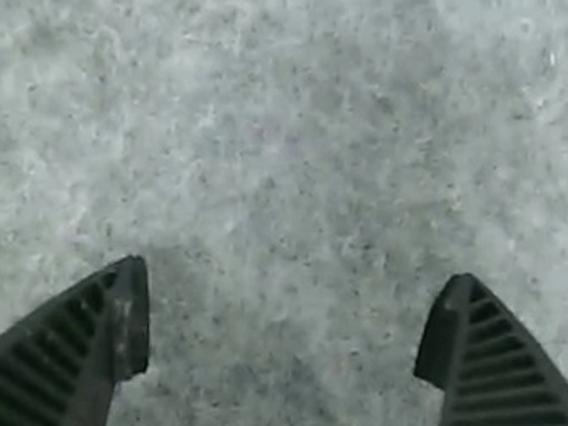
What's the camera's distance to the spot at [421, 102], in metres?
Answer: 0.157 metres
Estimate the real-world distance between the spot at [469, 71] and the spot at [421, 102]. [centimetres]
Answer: 1.3 centimetres
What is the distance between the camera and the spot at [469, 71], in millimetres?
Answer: 161 millimetres
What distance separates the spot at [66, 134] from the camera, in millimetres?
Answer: 129 millimetres
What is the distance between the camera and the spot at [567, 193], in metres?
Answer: 0.172 metres
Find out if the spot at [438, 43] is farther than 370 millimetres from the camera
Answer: No
